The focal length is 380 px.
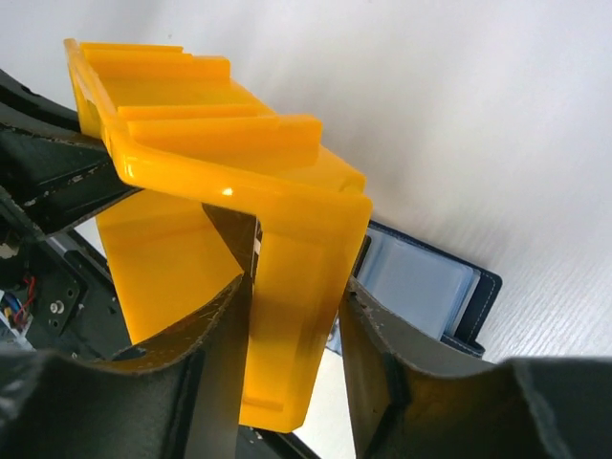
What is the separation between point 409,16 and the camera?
26.7 cm

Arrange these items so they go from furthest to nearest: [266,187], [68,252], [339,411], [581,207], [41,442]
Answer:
[68,252] > [339,411] > [581,207] > [266,187] > [41,442]

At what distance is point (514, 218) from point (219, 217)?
0.196m

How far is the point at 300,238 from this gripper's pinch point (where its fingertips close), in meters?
0.042

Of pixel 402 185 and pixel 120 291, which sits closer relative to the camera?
pixel 120 291

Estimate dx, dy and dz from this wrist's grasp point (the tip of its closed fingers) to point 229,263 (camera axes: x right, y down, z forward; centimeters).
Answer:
(-4.4, 0.0, 8.6)

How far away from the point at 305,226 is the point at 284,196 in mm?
11

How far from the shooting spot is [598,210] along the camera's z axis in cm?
22.6

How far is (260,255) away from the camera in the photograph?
116mm

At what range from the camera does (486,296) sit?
229 mm

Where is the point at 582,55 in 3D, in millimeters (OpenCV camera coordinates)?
(172, -109, 229)

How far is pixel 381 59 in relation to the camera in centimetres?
27.4

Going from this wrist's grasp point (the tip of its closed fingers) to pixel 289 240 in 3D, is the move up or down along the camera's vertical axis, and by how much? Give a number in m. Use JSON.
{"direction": "up", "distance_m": 0.018}

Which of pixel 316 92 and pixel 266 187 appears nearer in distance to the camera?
pixel 266 187

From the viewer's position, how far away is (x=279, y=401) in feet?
0.482

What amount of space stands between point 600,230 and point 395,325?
0.680 ft

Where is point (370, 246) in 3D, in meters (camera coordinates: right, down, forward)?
(0.046, 0.010, 0.270)

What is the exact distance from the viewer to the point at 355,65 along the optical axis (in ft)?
0.924

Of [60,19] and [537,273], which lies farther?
[60,19]

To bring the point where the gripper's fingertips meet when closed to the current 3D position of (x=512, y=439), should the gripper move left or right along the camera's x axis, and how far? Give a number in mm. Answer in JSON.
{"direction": "right", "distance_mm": 23}

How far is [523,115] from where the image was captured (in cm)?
24.1

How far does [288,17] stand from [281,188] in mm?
255

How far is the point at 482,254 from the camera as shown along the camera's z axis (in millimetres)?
250

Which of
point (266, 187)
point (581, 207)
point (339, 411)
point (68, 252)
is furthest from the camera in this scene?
point (68, 252)

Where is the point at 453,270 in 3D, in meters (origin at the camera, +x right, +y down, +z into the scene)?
(0.092, 0.024, 0.232)

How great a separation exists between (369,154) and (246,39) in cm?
14.9

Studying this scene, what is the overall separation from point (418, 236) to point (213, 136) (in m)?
0.185
